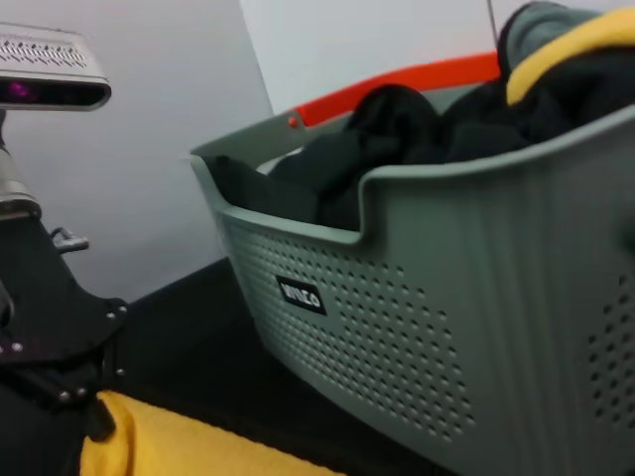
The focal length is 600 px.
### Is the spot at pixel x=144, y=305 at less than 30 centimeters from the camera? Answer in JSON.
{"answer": false}

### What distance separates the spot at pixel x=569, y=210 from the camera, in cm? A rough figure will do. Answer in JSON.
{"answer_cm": 25}

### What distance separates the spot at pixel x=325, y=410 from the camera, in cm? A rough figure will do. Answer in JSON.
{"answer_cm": 46}

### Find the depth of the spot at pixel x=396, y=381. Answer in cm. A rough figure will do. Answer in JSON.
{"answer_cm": 36}

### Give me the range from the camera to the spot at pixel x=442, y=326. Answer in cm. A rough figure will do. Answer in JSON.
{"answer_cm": 30}

